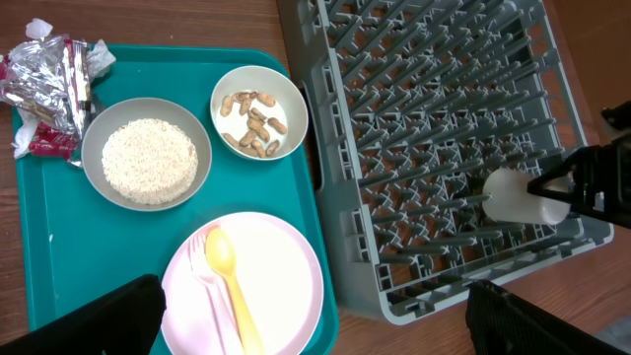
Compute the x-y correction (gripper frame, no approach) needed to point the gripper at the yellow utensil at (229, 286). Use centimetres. Left 10.0 cm and down 20.0 cm
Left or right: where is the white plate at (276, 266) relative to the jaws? Left
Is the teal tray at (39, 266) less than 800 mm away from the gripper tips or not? Yes
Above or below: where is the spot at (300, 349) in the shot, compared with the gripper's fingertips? Below
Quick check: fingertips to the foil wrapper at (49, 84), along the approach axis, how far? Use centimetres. 23.1 cm
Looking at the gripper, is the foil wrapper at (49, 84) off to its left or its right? Left
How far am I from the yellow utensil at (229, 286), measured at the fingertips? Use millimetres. 302 mm
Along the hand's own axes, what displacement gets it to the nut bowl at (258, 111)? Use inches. Left 3.0 in, down 1.4 in and forward 13.6 in
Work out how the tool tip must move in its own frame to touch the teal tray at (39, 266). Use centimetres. Left 26.4 cm, down 13.7 cm and forward 16.4 cm
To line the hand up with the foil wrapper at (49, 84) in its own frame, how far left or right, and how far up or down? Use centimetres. Left 24.7 cm and up 2.1 cm
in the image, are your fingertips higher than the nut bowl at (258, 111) No
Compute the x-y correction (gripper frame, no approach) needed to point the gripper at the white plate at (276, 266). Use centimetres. Left 4.9 cm and down 19.8 cm
